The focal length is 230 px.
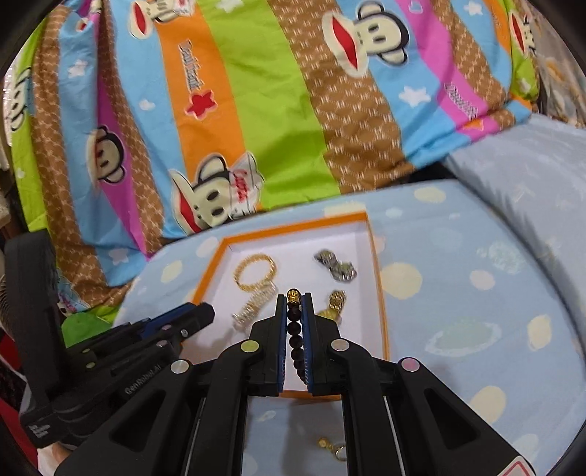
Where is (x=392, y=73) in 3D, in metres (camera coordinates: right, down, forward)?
(0.198, -0.351, 0.326)

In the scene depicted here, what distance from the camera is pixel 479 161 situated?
0.251m

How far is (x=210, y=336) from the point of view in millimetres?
234

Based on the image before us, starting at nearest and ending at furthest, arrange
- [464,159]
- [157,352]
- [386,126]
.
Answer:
[157,352] < [464,159] < [386,126]

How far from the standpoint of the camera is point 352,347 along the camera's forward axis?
7.1 cm

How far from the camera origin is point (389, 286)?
211 millimetres

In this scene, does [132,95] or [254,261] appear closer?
[254,261]

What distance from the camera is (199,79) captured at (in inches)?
14.16

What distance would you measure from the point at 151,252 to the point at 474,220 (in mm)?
666

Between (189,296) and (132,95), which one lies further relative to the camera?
(132,95)

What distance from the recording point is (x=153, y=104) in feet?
1.170

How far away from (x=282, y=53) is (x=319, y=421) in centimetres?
57.2

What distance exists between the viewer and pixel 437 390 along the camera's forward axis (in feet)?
0.154

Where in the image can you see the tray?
(377, 294)

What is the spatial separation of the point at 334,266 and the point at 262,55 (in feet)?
1.455

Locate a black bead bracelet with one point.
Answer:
(293,329)

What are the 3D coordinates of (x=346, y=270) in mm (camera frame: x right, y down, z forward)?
(55, 25, 234)

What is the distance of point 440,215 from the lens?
256mm

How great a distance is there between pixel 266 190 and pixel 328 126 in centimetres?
17.1
